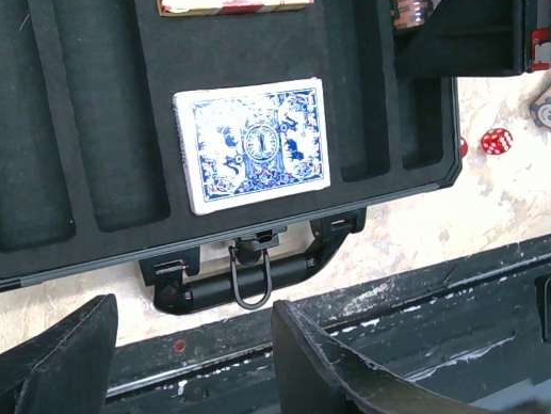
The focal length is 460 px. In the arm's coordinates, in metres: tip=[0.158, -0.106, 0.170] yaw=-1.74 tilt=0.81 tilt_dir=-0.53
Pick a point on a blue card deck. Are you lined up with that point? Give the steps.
Blue card deck: pixel (253, 133)
Spot straight below the gripper: (130, 255)
Error right in the picture ≈ 0.069 m
Error up in the picture ≈ 0.069 m
Picture right, in the arm's axes = (cos(yaw), sin(yaw)) = (cos(-1.74), sin(-1.74)) = (-0.168, -0.986)
Picture up, in the arm's axes = (-sin(yaw), cos(yaw)) = (0.986, -0.168)
Move = error right × picture right + error up × picture up = 0.069 × (-0.168, -0.986) + 0.069 × (0.986, -0.168) = (0.056, -0.080) m
Target = tip + move = (0.158, -0.106) + (0.056, -0.080) = (0.214, -0.186) m
Length of the move = √(0.056² + (-0.080)²) = 0.098 m
Lined up (within 0.02 m)? 0.098 ≥ 0.02, so no
